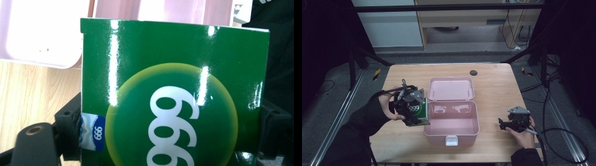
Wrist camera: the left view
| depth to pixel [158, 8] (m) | 0.289 |
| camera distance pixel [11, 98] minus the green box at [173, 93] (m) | 0.248 |
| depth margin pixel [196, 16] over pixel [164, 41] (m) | 0.221 |
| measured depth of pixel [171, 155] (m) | 0.069 |
